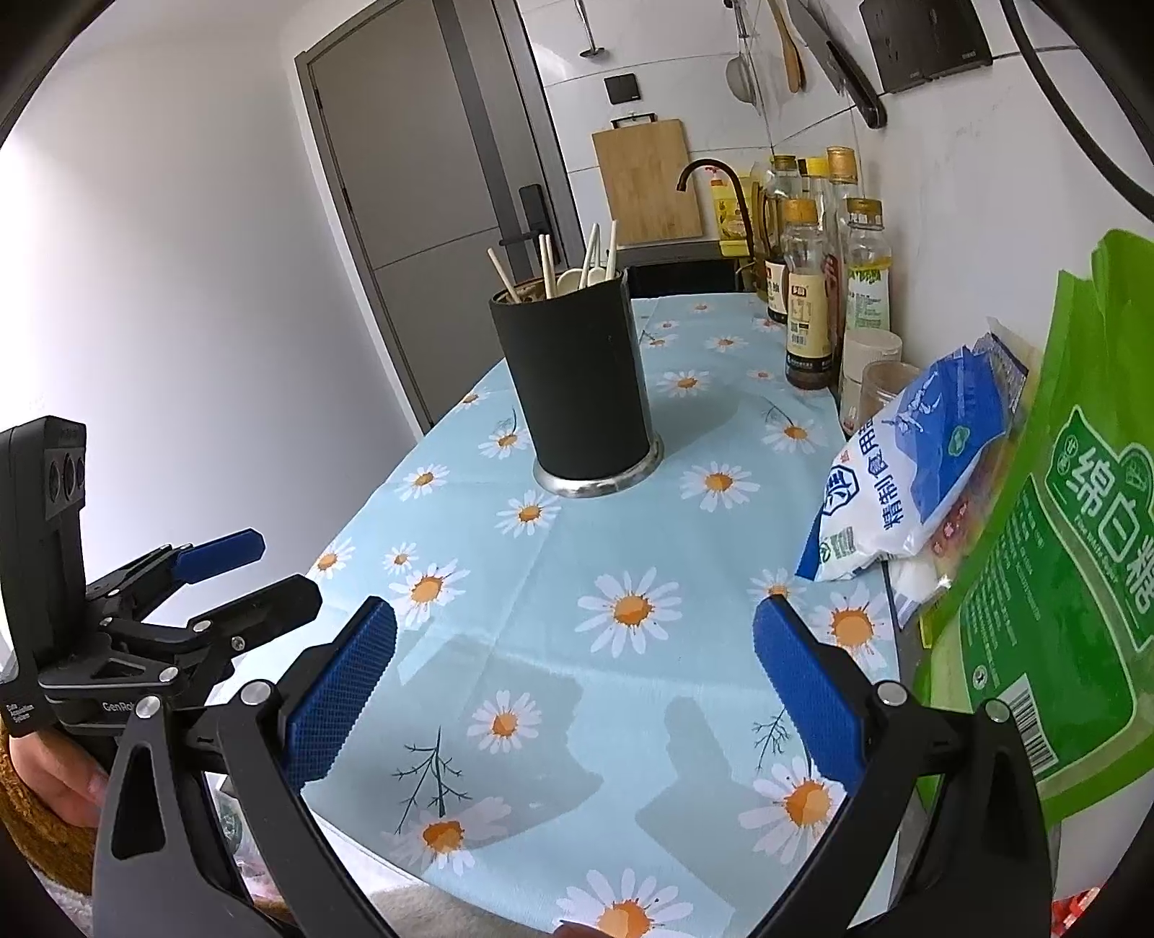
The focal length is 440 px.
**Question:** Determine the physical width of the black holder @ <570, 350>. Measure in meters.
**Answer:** About 0.098 m.

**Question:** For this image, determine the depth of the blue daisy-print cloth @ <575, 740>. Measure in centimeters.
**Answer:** About 20.2 cm.

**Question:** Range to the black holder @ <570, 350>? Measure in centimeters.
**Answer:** About 29.9 cm.

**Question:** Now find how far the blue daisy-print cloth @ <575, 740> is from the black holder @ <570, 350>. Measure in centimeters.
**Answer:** About 24.5 cm.

